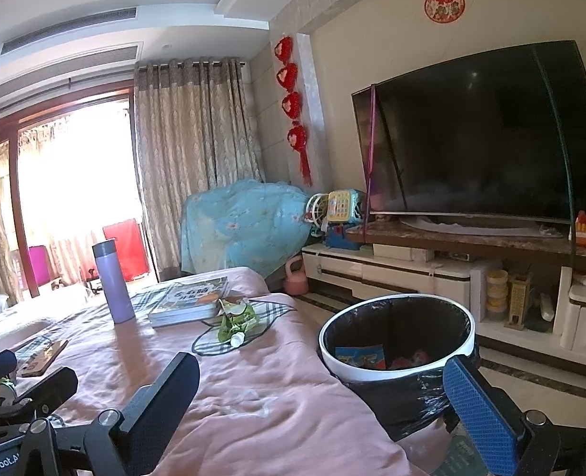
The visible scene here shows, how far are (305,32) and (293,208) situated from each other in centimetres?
139.7

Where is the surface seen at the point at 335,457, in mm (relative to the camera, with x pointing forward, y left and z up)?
(187, -31, -175)

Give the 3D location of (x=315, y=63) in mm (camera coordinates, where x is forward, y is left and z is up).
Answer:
(1915, -135, 1313)

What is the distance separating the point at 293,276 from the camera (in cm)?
191.9

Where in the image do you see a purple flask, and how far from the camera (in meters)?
[112, 281], 0.598 meters

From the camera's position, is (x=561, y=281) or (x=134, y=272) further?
(x=134, y=272)

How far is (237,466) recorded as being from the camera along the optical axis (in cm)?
19.2

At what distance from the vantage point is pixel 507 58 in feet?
2.46

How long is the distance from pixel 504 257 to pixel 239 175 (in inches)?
94.10

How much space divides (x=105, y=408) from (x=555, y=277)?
142.7 cm

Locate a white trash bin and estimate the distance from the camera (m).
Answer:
(396,338), 0.418 m

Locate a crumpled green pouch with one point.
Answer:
(237, 319)

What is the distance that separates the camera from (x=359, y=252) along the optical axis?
154.5 cm

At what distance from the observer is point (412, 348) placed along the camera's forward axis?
1.329 ft

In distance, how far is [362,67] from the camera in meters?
1.56

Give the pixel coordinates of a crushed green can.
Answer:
[4,393]

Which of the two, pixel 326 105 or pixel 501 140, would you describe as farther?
pixel 326 105

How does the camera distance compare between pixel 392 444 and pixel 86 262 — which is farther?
pixel 86 262

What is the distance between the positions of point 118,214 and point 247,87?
7.097 ft

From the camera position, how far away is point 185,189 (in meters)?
2.53

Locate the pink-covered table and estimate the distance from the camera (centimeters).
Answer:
[237,419], 25.4 centimeters

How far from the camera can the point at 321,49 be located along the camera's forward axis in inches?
71.79
